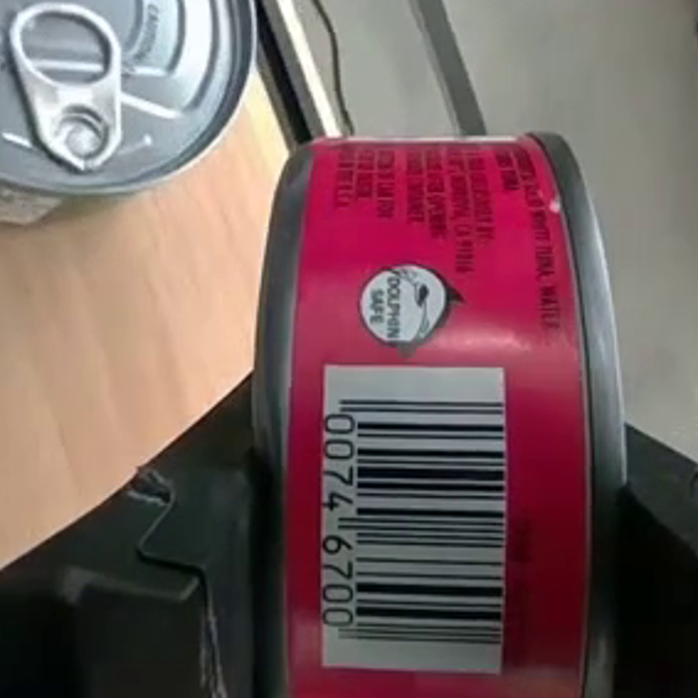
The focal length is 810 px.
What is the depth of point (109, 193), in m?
0.15
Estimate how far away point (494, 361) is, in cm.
7.5
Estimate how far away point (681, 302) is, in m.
1.90
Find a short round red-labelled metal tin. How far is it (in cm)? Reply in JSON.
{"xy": [440, 393], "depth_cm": 7.4}
